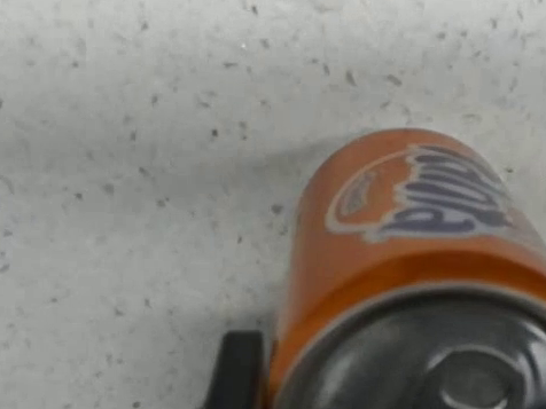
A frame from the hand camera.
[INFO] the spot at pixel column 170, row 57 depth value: 21 centimetres
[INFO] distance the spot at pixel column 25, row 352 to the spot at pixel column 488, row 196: 14 centimetres
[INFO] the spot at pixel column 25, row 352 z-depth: 24 centimetres
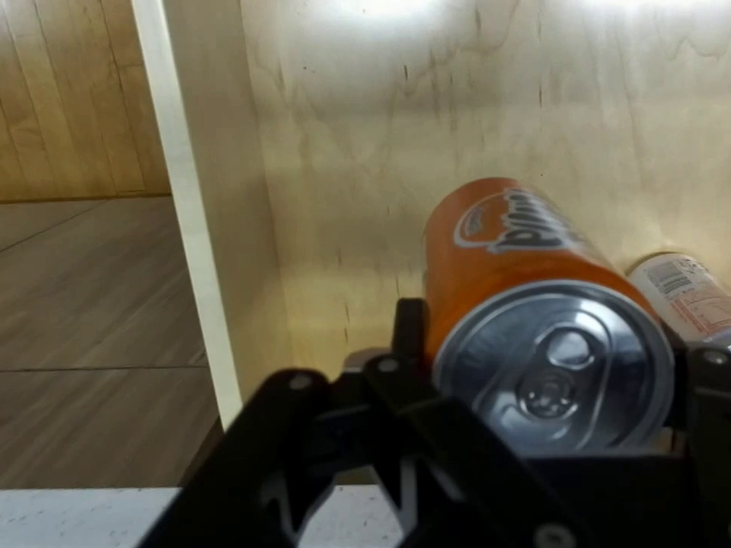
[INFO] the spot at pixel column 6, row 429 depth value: 39 centimetres
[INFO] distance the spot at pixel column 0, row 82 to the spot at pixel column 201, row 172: 105 centimetres
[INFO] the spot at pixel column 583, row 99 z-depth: 30 centimetres
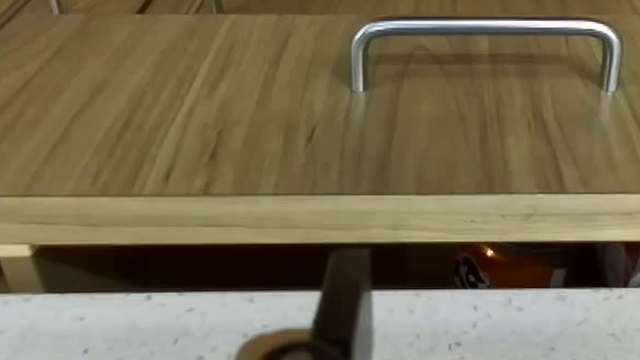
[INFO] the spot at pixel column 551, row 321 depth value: 25 centimetres
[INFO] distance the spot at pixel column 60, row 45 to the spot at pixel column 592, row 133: 24 centimetres
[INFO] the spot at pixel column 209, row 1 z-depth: 53 centimetres
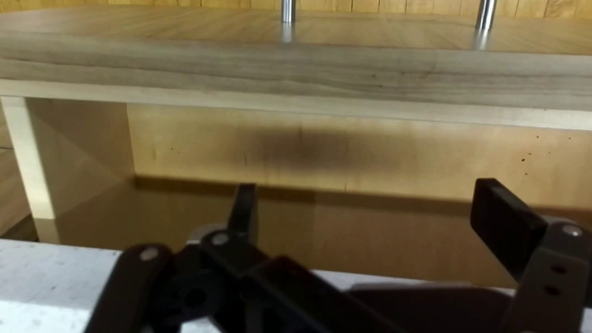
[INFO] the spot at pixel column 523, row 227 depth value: 13 centimetres
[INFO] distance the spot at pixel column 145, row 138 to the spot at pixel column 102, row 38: 15 centimetres
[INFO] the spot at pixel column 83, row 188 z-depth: 24 centimetres
